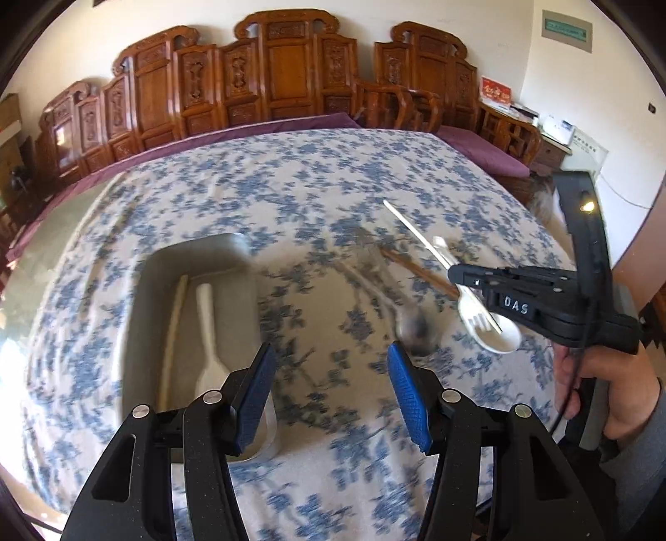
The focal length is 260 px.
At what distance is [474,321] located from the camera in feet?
0.765

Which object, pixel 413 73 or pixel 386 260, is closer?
pixel 386 260

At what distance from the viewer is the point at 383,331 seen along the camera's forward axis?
23.9 centimetres

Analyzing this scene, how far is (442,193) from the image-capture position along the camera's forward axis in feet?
1.375

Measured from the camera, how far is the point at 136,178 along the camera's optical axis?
465mm

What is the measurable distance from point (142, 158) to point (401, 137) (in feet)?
3.705

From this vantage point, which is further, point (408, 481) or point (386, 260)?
point (386, 260)

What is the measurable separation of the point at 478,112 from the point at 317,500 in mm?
1827

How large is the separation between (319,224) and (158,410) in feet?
0.958

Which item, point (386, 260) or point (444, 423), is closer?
point (444, 423)

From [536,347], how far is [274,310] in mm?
303

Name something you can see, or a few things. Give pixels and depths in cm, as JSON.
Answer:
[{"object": "white spoon", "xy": [207, 328], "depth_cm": 22.7}, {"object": "grey tray", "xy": [196, 245], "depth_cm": 24.0}, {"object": "white plastic fork", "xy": [475, 307], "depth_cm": 23.4}, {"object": "chopstick", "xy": [410, 226], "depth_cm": 32.7}]

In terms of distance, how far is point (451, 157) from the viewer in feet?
1.816

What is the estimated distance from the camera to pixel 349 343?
0.231 meters

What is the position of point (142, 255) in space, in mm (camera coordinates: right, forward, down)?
(-275, 294, -40)

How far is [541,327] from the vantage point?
0.111m

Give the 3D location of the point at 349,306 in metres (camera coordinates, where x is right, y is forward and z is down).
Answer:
(0.016, 0.257, 0.024)

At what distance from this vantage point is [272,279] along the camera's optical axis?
275 mm
